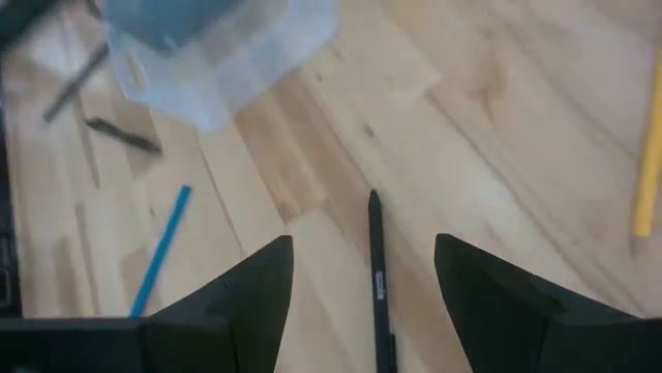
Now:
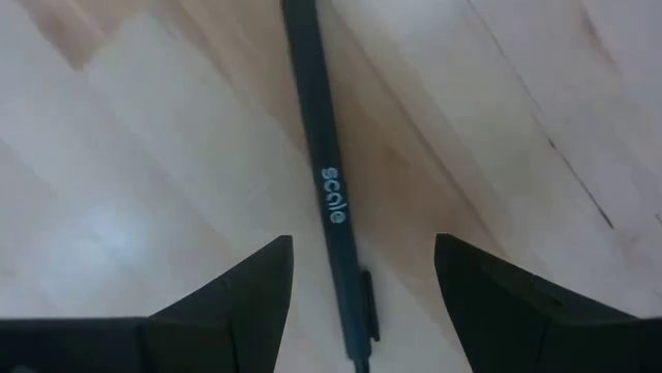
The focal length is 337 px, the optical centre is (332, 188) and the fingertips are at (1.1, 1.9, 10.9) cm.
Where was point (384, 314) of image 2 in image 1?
[401, 367]
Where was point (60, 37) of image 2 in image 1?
[282, 211]
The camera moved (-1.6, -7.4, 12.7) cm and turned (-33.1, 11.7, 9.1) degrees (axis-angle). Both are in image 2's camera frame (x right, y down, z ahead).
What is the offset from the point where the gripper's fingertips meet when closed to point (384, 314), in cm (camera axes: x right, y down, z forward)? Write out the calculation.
Match in image 1: (401, 367)
Lens distortion: small
Corrected for the turn = (401, 367) rotated by (33.1, -11.7, -9.1) degrees = (335, 150)
Parallax in y = 150 − 314 = -164 px
Pixels from centre = 150 − 188 = -38 px
Depth = (focal length × move down − pixels from centre × move ahead) ÷ parallax = (337 × (-7.4) − (-38) × 12.7) ÷ (-164) = (-2493.8 − (-482.6)) ÷ (-164) = -2011.2 ÷ (-164) = 12.3 cm
Right of the camera = (x − centre x) × depth ÷ focal length = (384 − 332) × 12.3 ÷ 337 = 1.9 cm
Down from the camera = (y − centre y) × depth ÷ focal length = (314 − 188) × 12.3 ÷ 337 = 4.6 cm
From the fingertips = (right, down, depth) − fingertips = (1.9, 4.6, 12.3) − (1.1, 1.9, 10.9) = (0.8, 2.7, 1.4) cm
Between the fingers? no
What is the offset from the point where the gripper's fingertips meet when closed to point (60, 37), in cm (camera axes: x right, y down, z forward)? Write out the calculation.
Match in image 1: (282, 211)
Lens distortion: small
Corrected for the turn = (282, 211) rotated by (33.1, -11.7, -9.1) degrees = (182, 11)
Parallax in x = 182 − 60 = 122 px
Pixels from centre = 182 − 332 = -150 px
Depth = (focal length × move right − pixels from centre × move ahead) ÷ parallax = (337 × (-1.6) − (-150) × 12.7) ÷ 122 = (-539.2 − (-1905)) ÷ 122 = 1365.8 ÷ 122 = 11.2 cm
Right of the camera = (x − centre x) × depth ÷ focal length = (60 − 332) × 11.2 ÷ 337 = -9.0 cm
Down from the camera = (y − centre y) × depth ÷ focal length = (37 − 188) × 11.2 ÷ 337 = -5.0 cm
From the fingertips = (right, down, depth) − fingertips = (-9.0, -5.0, 11.2) − (1.1, 1.9, 10.9) = (-10.1, -6.9, 0.3) cm
Between the fingers? no
